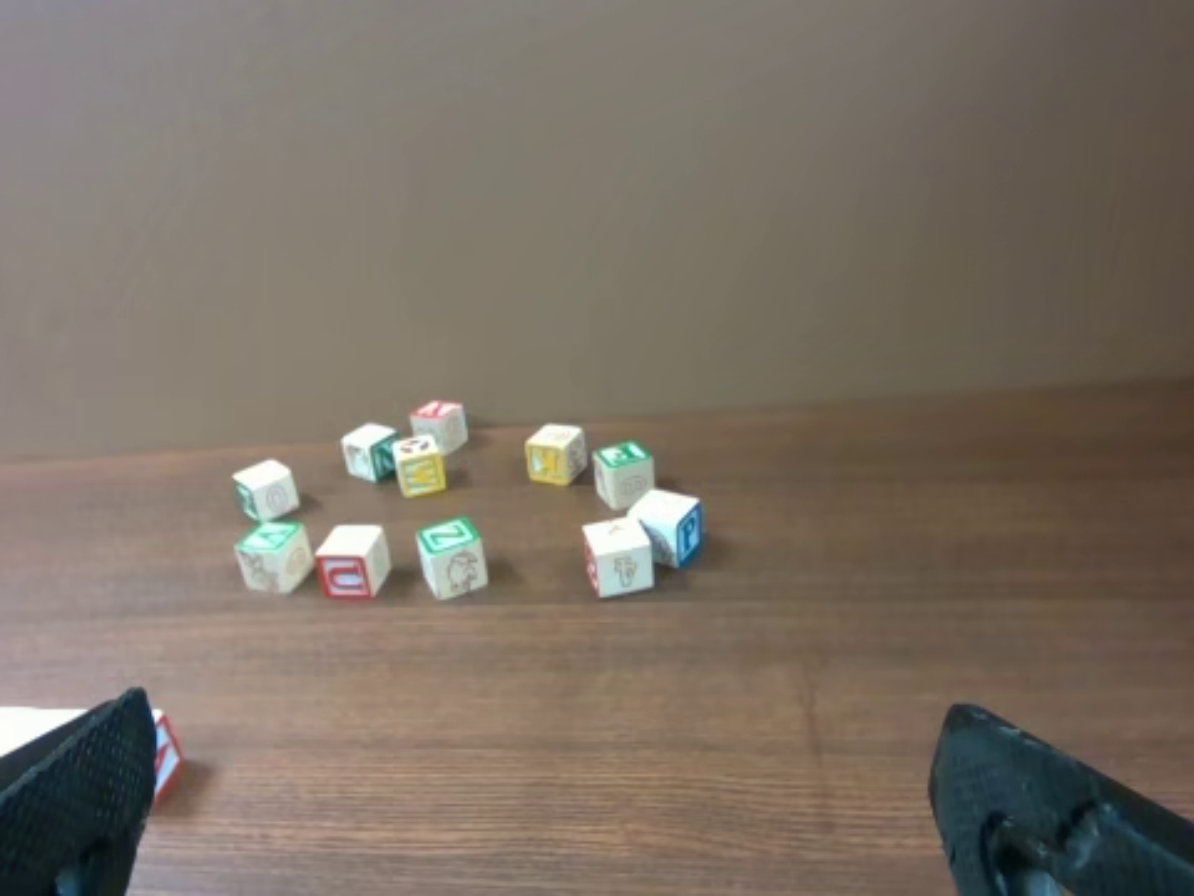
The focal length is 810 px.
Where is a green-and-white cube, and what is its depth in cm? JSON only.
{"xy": [448, 538], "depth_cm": 44.2}
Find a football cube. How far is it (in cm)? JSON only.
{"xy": [615, 538], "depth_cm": 42.3}
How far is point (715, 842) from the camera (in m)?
0.288
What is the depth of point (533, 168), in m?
0.561
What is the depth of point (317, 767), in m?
0.343
